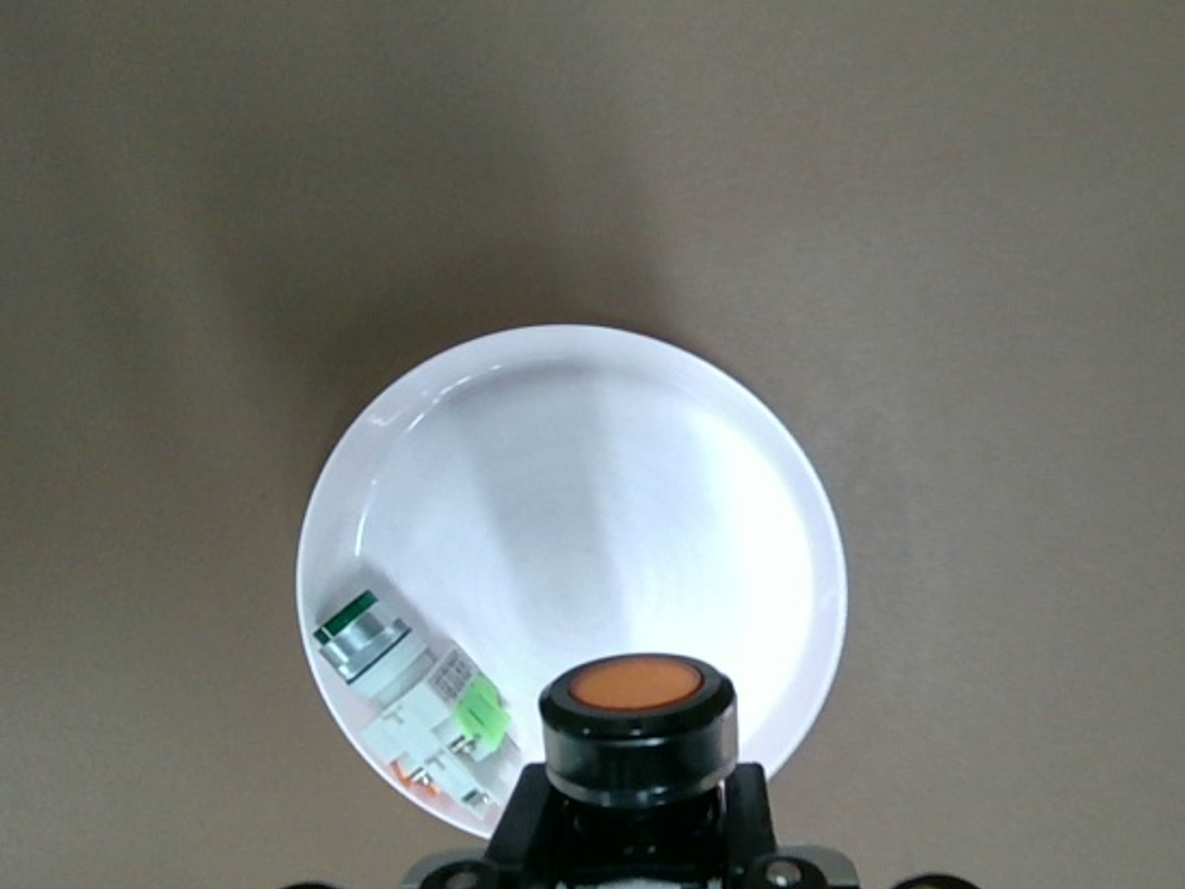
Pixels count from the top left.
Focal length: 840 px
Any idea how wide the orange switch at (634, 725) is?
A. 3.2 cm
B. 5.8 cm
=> A.
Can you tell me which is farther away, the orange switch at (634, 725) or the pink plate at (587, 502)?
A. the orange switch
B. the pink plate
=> B.
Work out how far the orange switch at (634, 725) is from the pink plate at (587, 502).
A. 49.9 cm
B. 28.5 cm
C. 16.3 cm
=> C.
